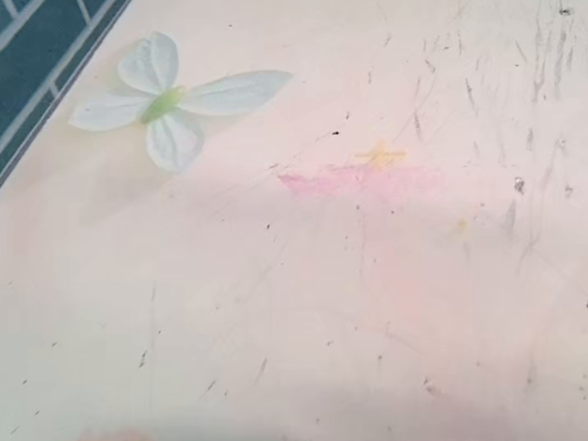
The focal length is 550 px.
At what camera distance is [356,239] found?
23.6 cm

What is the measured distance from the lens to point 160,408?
0.666ft

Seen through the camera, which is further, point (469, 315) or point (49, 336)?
point (49, 336)

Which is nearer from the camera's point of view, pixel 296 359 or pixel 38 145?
pixel 296 359

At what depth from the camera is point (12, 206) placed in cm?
28.2

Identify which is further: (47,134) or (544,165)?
(47,134)

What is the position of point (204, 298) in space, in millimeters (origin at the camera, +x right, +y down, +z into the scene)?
(-35, 32, 230)

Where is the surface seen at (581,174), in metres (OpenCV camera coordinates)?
(0.131, -0.018, 0.239)

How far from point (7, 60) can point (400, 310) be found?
0.990 ft

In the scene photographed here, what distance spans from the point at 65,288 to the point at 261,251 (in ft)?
0.278

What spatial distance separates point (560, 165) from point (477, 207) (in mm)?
46

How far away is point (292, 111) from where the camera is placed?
0.969 feet

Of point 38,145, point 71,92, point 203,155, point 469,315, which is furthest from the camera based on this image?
point 71,92

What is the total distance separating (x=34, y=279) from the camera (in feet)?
0.826

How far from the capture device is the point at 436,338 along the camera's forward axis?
0.201m

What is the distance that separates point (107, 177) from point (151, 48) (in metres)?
0.100

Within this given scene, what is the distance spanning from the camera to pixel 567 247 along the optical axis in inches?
8.50

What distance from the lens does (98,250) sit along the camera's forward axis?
0.257 metres

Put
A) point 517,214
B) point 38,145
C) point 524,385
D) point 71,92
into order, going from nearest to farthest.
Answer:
point 524,385 → point 517,214 → point 38,145 → point 71,92

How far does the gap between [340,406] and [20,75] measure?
310 mm

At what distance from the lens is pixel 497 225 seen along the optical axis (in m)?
0.229

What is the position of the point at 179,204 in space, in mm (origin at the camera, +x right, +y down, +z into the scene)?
(-52, -5, 267)

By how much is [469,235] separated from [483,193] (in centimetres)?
2.4
